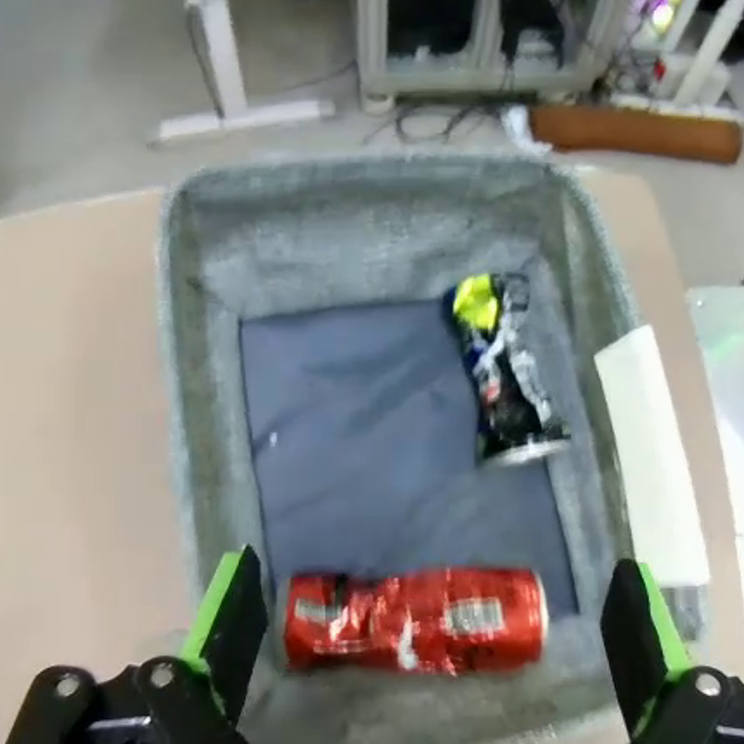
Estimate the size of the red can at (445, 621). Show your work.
Actual span ≈ 12.3 cm
Endpoints: (286, 621), (547, 621)
Span in the image = 547 - 286 = 261 px
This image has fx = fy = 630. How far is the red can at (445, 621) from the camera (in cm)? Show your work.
Depth = focal length · actual span / span in the image = 630 · 12.3 / 261 = 29.7 cm
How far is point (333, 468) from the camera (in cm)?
34.5
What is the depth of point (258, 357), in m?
0.36
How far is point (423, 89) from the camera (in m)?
1.39
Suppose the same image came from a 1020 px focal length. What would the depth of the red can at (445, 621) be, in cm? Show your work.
Depth = focal length · actual span / span in the image = 1020 · 12.3 / 261 = 48.1 cm
